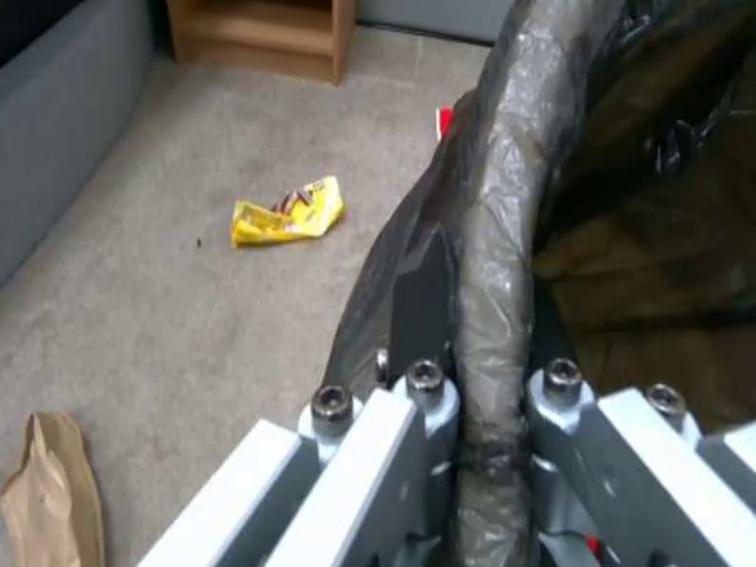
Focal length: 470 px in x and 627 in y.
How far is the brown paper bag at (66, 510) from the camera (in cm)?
46.5
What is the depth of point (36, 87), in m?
0.665
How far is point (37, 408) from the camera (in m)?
0.550
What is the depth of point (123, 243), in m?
0.724
